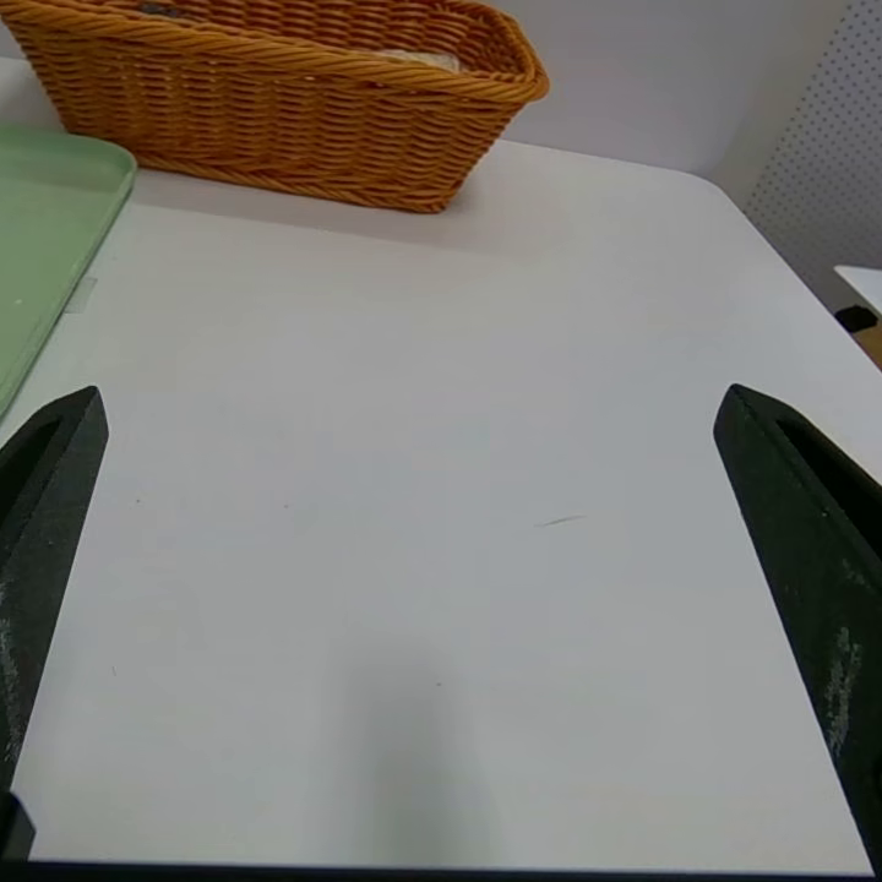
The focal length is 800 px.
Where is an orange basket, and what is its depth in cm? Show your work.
Location: (283, 103)
Edge pixels: (53, 107), (524, 107)
Size in pixels = 524 − 53 = 471 px
Physical size ≈ 26.0 cm
Distance = focal length × physical size / size in pixels = 800 × 26.0 / 471 = 44.2 cm
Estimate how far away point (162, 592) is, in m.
0.220
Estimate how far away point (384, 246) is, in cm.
42.7
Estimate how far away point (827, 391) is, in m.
0.387
